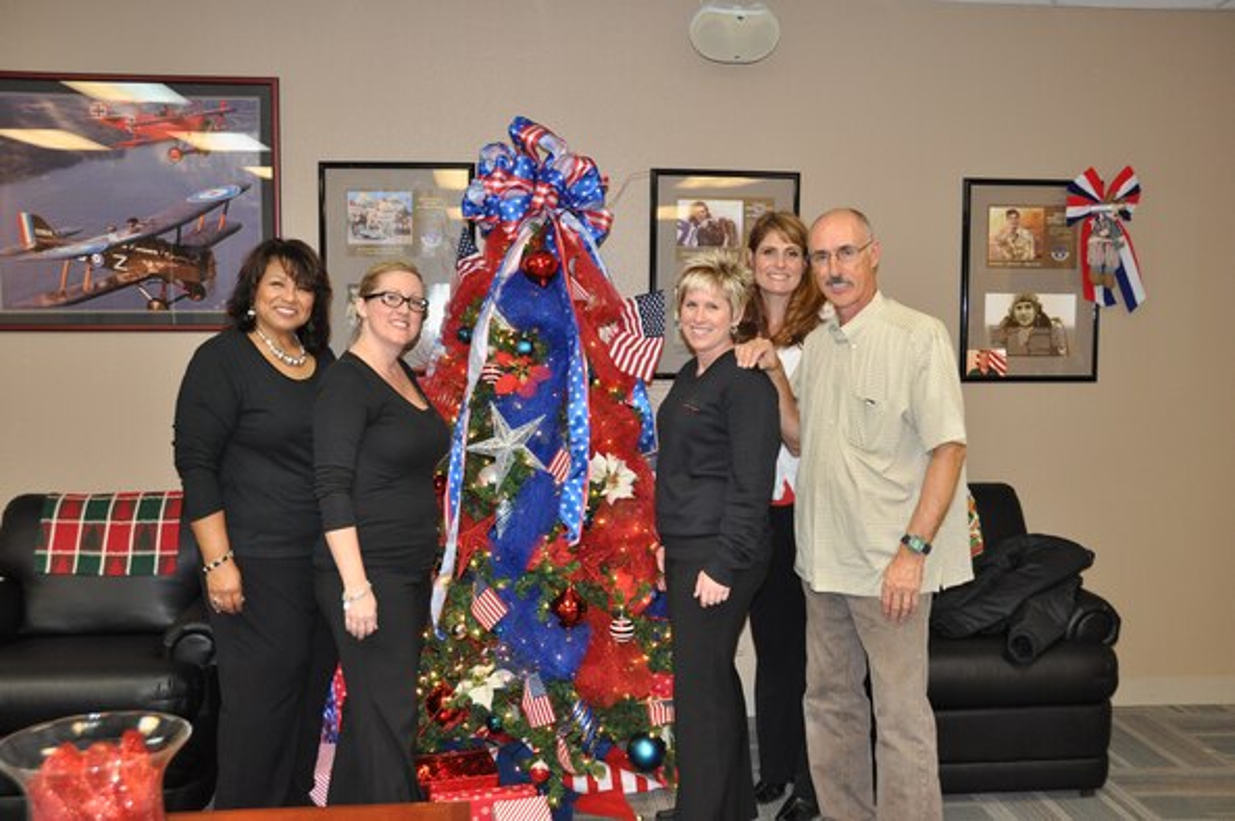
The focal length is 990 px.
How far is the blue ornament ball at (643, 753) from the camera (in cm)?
289.3
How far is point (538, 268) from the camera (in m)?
2.855
